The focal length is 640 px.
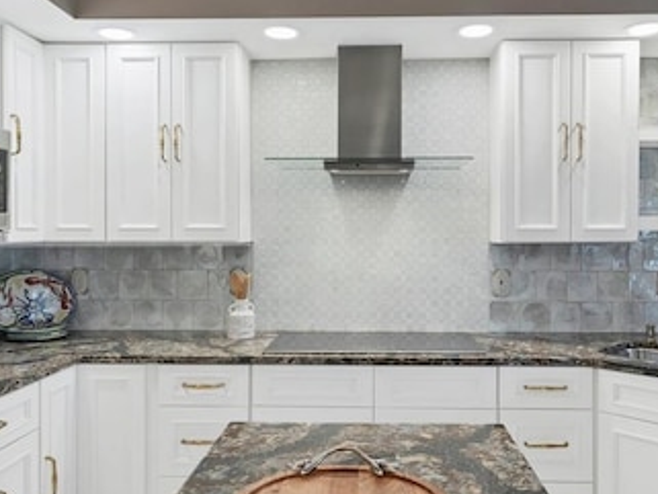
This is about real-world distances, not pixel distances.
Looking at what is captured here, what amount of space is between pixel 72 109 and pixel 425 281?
1839 millimetres

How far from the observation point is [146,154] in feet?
9.57

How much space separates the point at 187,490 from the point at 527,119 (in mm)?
2198

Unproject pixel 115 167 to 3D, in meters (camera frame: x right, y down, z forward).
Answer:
(-0.96, -0.36, 2.93)

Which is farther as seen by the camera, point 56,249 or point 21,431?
point 56,249

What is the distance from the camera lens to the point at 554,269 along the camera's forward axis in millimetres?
3099

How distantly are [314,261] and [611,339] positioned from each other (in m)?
1.47

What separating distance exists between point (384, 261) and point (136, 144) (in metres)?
1.30

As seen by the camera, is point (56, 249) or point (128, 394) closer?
point (128, 394)

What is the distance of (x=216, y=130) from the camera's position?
2.90 m

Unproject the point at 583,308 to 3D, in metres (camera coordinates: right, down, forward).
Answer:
(1.25, 0.30, 3.08)

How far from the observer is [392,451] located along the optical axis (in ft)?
4.58

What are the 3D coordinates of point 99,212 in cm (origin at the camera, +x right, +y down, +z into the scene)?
(-103, -16, 293)

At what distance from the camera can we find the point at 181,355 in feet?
8.72

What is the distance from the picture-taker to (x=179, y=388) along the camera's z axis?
2.67 meters

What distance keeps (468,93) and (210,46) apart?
4.12 ft

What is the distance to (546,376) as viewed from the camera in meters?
2.54

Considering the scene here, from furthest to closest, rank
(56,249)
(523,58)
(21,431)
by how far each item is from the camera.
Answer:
1. (56,249)
2. (523,58)
3. (21,431)

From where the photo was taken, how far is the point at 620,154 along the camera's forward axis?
273cm

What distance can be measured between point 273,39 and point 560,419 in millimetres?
2024

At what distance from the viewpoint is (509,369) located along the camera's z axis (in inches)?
101

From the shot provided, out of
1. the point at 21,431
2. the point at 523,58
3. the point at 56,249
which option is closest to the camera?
the point at 21,431
